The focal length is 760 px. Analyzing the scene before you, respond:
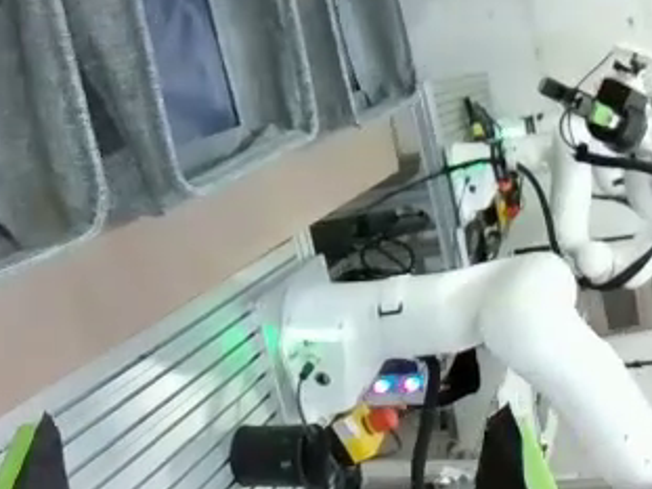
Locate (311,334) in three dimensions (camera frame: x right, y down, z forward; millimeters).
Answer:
(-19, 122, 1032)

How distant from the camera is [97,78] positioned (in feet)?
1.605

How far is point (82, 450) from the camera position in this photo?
2.259 feet

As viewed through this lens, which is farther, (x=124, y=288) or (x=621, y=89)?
(x=621, y=89)

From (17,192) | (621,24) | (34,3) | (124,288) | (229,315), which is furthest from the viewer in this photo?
(621,24)

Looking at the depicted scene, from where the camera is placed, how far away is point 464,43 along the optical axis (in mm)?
3661

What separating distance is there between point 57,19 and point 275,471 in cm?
66.4

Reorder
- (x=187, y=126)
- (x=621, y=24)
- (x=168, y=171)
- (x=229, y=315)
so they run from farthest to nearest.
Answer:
(x=621, y=24) > (x=229, y=315) > (x=187, y=126) > (x=168, y=171)

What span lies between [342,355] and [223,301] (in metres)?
0.188

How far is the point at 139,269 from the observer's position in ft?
1.902

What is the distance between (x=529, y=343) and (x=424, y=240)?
134.2 centimetres

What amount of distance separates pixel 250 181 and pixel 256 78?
10.3 centimetres

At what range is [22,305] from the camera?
0.464 m

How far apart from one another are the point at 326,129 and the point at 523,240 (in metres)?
2.093

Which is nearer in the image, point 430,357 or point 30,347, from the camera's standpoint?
point 30,347

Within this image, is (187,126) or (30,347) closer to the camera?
(30,347)

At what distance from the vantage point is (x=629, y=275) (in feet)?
6.158

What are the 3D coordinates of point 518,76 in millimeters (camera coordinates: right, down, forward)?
(957, -812, 3608)

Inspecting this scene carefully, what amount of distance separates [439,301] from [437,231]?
1.129 metres

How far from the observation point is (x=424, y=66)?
3.791 meters

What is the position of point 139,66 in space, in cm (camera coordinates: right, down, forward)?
(-11.9, -11.6, 47.5)

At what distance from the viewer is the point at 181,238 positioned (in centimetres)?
63.6

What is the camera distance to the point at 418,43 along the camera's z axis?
3.757m
